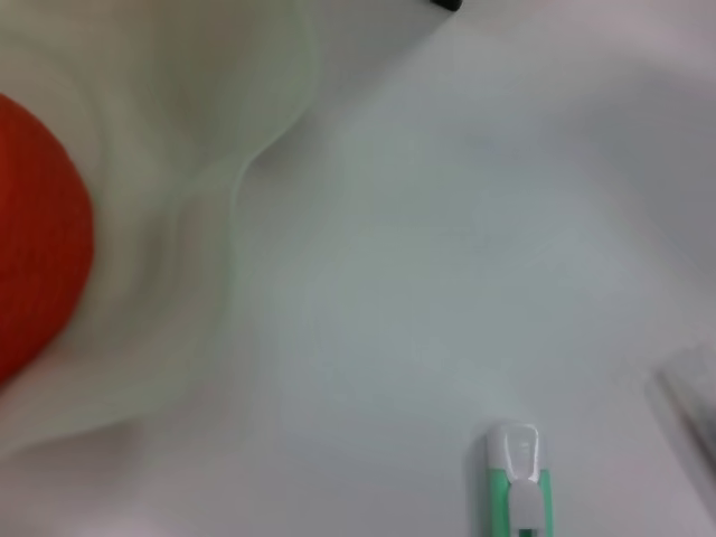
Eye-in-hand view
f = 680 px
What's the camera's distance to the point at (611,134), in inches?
around 8.6 inches
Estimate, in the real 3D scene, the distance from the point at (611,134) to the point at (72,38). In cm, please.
around 17.4 centimeters
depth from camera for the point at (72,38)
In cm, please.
around 21.9 centimeters
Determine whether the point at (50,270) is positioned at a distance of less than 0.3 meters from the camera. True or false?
true
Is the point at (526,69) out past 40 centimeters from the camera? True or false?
false
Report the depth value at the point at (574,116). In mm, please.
around 220 millimeters
